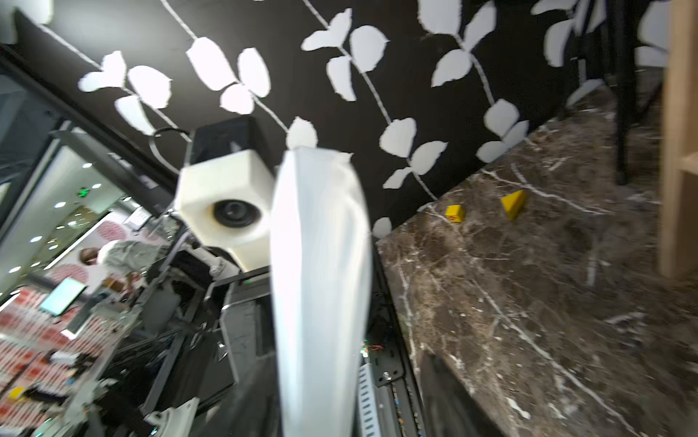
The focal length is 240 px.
Of the two, pixel (619, 212) and pixel (124, 57), the one nearest the camera is pixel (619, 212).
The picture puts pixel (511, 249) at a depth of 49cm.
Pixel (512, 16) lies at a distance from pixel (404, 16) of about 23cm.
Of pixel (404, 16) and pixel (405, 263), nearest the camera position is pixel (404, 16).
distance from pixel (619, 212) to pixel (405, 263) is roughly 40cm
From where the picture was taken, pixel (512, 16) is about 51cm away.
